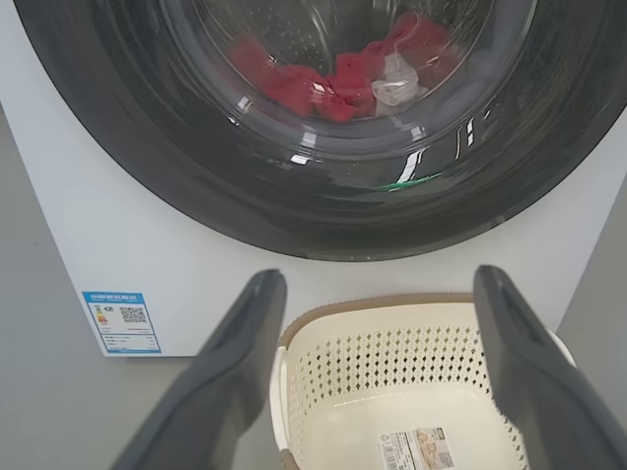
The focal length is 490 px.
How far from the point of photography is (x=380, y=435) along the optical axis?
1.810 feet

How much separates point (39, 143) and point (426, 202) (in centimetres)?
34.4

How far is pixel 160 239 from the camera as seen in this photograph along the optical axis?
51.2cm

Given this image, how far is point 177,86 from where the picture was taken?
0.408 meters

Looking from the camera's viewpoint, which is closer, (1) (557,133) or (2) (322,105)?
(1) (557,133)

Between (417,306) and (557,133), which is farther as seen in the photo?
(417,306)

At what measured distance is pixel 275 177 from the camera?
0.437m

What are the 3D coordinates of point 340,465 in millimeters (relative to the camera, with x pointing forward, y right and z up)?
(530, 30, -245)

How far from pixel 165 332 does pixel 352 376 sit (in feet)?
0.742

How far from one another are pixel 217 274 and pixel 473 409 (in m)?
0.333

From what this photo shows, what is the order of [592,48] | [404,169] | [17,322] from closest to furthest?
1. [592,48]
2. [404,169]
3. [17,322]

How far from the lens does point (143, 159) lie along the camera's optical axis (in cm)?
41.7

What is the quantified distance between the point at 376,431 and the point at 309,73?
397mm

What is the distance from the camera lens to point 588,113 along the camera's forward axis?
359 mm

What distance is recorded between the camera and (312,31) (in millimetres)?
475

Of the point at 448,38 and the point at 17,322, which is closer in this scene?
the point at 448,38

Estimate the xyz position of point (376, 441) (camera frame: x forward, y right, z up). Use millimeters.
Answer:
(547, 71, -229)

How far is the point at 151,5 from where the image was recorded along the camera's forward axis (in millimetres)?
377

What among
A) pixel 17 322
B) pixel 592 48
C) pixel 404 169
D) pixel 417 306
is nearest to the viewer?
pixel 592 48

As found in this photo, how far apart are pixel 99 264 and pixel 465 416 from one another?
438 mm

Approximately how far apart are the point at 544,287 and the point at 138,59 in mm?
469

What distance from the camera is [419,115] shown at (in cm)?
45.3

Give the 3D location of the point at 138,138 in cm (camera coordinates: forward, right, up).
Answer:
(40.7, -13.9, 7.8)
